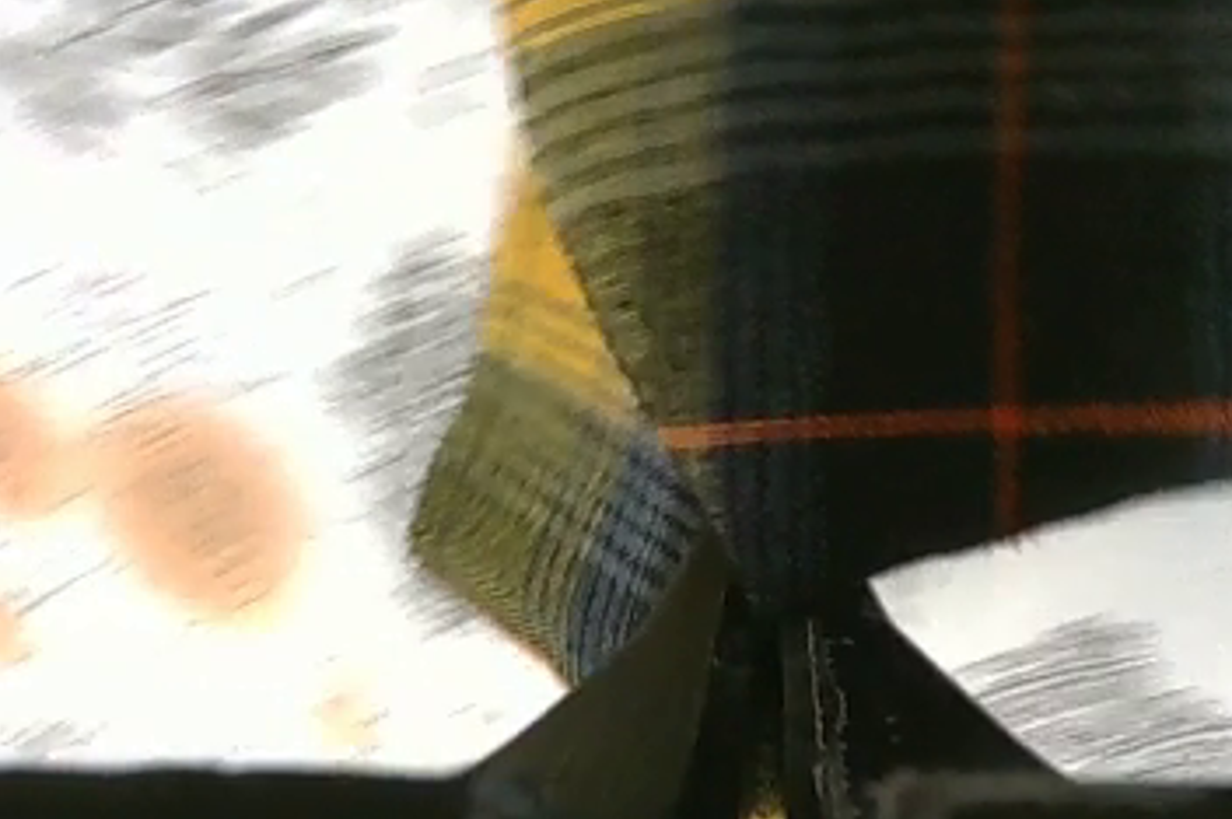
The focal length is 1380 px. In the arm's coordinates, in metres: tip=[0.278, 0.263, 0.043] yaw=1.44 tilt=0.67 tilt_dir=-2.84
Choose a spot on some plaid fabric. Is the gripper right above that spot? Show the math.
Plaid fabric: pixel (1156, 1)
Going straight down, the gripper lands at: (860, 444)
Error right in the picture: about 0.035 m
Error up in the picture: about 0.057 m
Picture right, in the arm's axes = (cos(yaw), sin(yaw)) = (cos(1.44), sin(1.44)) = (0.130, 0.991)
Picture up, in the arm's axes = (-sin(yaw), cos(yaw)) = (-0.991, 0.130)
Move = error right * picture right + error up * picture up = 0.035 * (0.130, 0.991) + 0.057 * (-0.991, 0.130) = (-0.052, 0.042) m
Goal = tip + move = (0.278, 0.263) + (-0.052, 0.042) = (0.226, 0.305) m
Length of the move = sqrt((-0.052)^2 + 0.042^2) = 0.067 m
Lined up (within 0.02 m)? 0.067 >= 0.02, so no
